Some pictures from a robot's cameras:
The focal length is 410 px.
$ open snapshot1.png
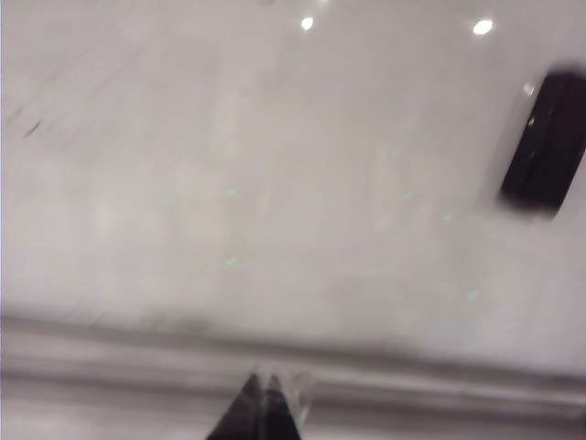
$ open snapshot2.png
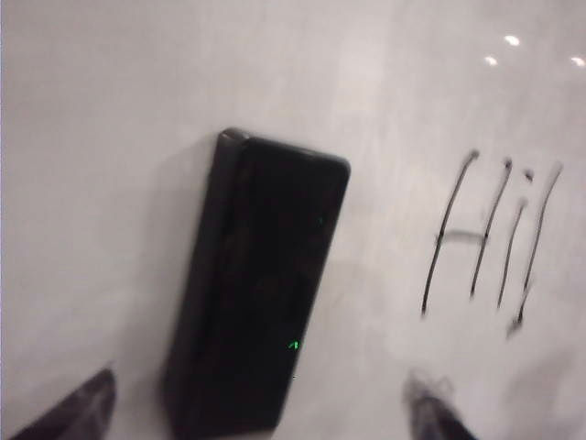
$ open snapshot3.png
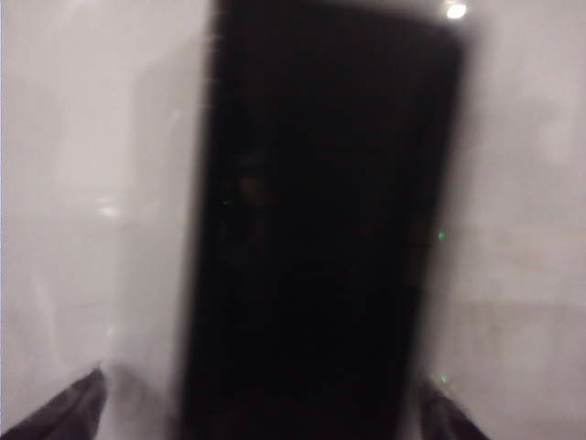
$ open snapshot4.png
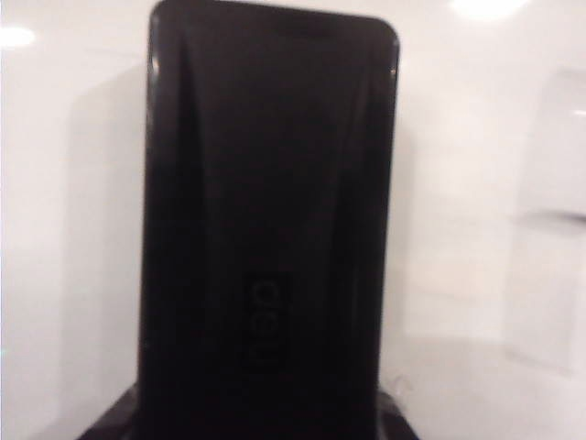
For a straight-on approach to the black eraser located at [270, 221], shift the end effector 0.3cm right and 4.1cm up.
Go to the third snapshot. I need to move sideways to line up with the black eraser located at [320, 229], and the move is 1.4cm right.
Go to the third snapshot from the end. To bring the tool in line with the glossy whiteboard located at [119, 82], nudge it left.
